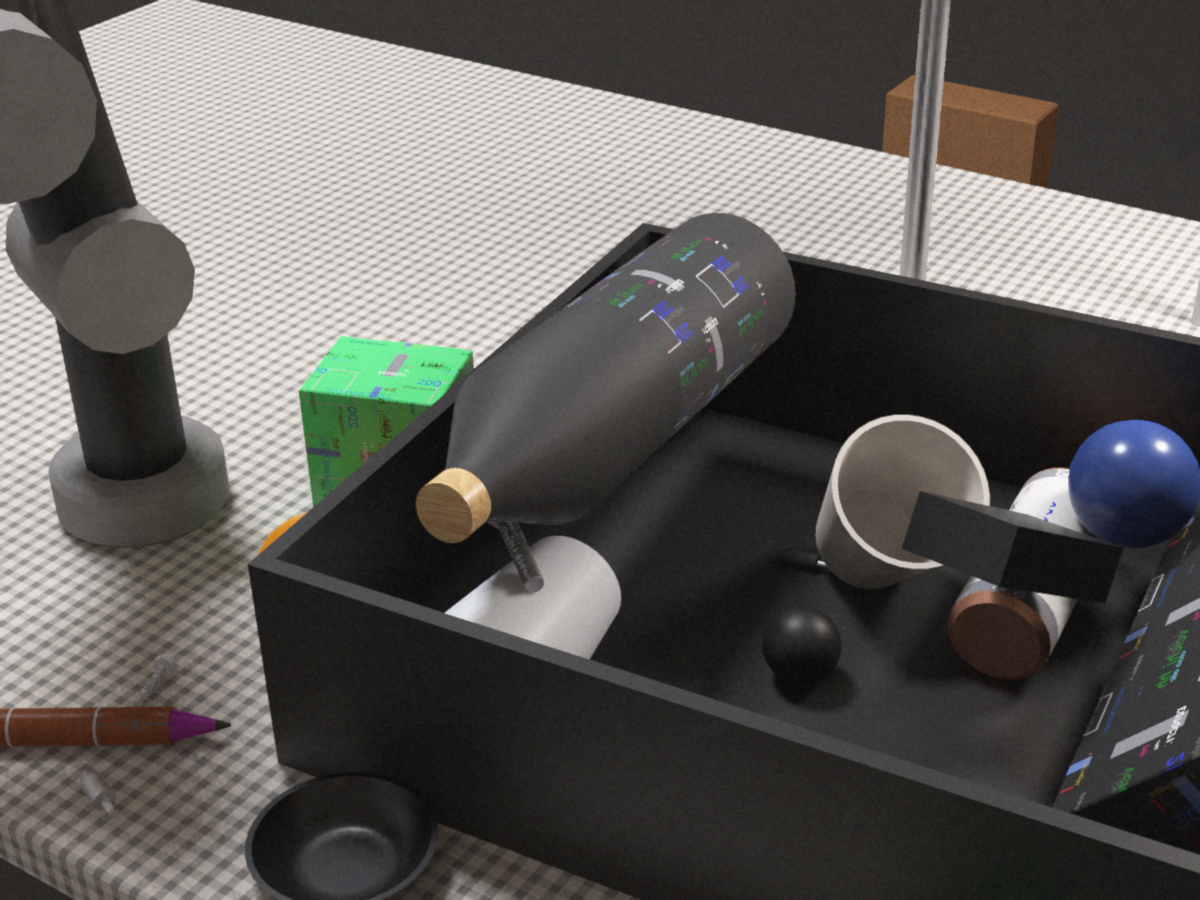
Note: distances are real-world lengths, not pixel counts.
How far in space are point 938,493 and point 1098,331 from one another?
0.133m

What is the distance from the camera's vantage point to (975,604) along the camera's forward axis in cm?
88.7

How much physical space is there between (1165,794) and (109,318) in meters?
0.581

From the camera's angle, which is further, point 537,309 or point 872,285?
point 537,309

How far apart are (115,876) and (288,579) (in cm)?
15.8

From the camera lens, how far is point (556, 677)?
0.745 metres

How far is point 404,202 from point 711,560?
54.3cm

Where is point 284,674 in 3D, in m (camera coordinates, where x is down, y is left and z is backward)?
(0.105, 0.148, -0.832)

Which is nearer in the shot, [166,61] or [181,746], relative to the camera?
[181,746]

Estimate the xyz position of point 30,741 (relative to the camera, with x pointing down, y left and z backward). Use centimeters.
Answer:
(14.3, 28.0, -87.3)

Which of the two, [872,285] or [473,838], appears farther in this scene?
[872,285]

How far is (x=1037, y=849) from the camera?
66.6 centimetres

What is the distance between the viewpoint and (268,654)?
2.725ft

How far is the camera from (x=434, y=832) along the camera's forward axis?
798 mm

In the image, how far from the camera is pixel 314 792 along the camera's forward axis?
2.713ft

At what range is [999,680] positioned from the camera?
2.977ft

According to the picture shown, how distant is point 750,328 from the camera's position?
0.974 meters
